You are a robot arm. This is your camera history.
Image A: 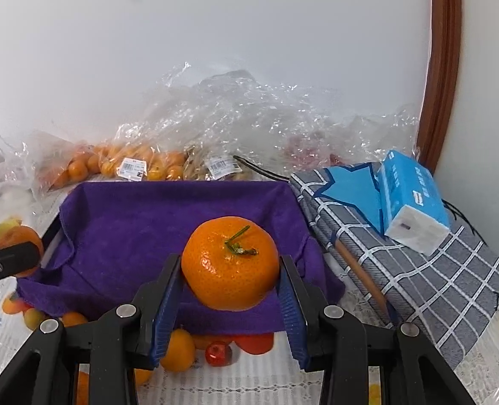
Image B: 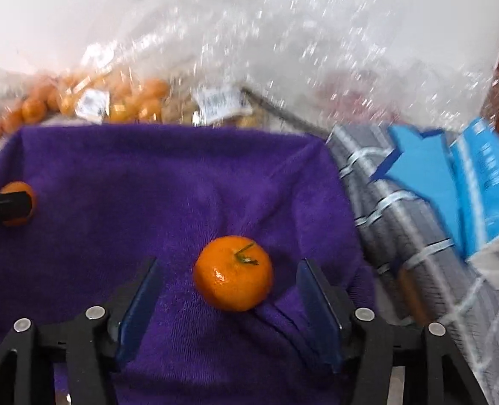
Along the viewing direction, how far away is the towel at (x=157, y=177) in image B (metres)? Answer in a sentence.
The range from the camera to the towel at (x=157, y=177) in image B is 0.213 metres.
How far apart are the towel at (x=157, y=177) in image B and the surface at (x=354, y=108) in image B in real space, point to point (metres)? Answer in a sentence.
From the towel at (x=157, y=177) in image B to the surface at (x=354, y=108) in image B it is 0.214 metres.
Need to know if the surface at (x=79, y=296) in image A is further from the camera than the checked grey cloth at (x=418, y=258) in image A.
no
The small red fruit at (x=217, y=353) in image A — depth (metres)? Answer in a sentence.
Relative to the camera, the small red fruit at (x=217, y=353) in image A sits at a depth of 0.193 metres.
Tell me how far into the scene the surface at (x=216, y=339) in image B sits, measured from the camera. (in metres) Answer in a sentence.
The camera's distance to the surface at (x=216, y=339) in image B comes out to 0.135 metres.
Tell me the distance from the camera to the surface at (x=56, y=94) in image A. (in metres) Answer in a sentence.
Along the camera's viewing axis, the surface at (x=56, y=94) in image A is 0.416 metres out.
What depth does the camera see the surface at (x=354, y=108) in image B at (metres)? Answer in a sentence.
The estimated depth of the surface at (x=354, y=108) in image B from the camera is 0.258 metres.
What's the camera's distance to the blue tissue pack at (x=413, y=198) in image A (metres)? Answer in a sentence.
From the lens, the blue tissue pack at (x=413, y=198) in image A is about 0.279 metres away.
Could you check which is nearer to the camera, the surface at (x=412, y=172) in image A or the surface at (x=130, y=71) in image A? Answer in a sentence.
In the depth comparison of the surface at (x=412, y=172) in image A and the surface at (x=130, y=71) in image A, the closer one is the surface at (x=412, y=172) in image A.
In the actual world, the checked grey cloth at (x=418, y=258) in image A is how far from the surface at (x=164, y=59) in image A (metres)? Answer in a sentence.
The real-world distance between the checked grey cloth at (x=418, y=258) in image A and the surface at (x=164, y=59) in image A is approximately 0.523 metres.
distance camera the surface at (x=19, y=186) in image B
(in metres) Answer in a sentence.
The surface at (x=19, y=186) in image B lies at roughly 0.159 metres from the camera.
